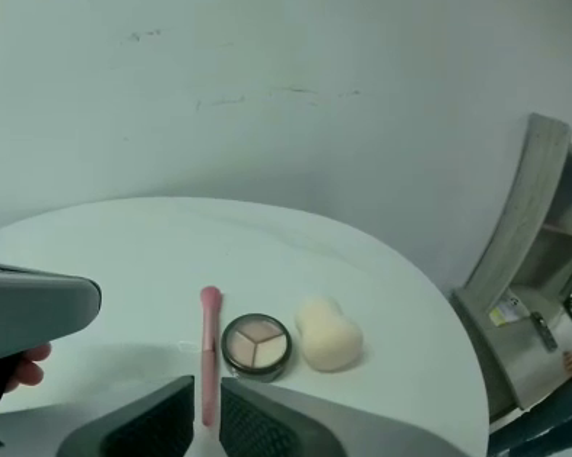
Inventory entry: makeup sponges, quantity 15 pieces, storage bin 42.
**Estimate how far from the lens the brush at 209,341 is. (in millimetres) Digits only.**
141

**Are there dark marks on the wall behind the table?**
Yes, there are several dark scuff marks on the wall.

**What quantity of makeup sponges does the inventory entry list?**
15 pieces

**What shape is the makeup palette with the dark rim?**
Round, like a disc

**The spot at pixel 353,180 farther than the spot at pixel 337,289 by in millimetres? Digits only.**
278

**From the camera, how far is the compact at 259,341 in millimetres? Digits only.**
136

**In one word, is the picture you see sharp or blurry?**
Blurry

